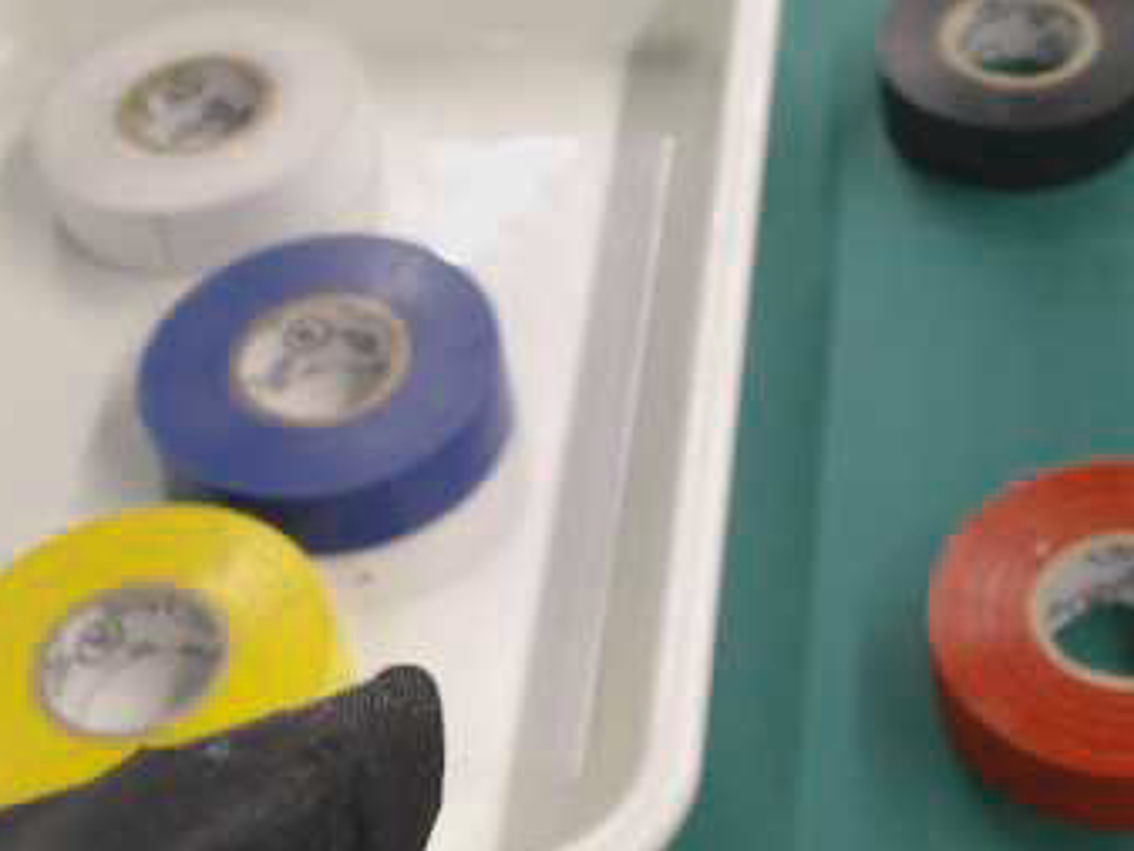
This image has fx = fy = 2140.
Question: Tell me which of the orange tape at (x=1071, y=741) and the white tape roll at (x=203, y=139) sits nearer to the lens.
Answer: orange tape

Question: Does the width of the blue tape roll at (x=324, y=388) exceed 3.2 cm? True or false?
Answer: true

